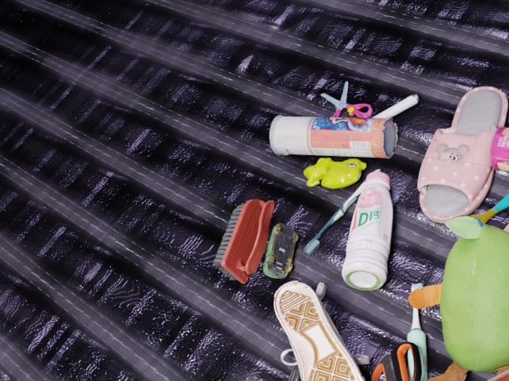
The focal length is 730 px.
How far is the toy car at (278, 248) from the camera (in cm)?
116.9
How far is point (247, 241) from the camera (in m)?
1.163
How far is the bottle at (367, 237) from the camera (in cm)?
112.9
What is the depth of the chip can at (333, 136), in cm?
125.7
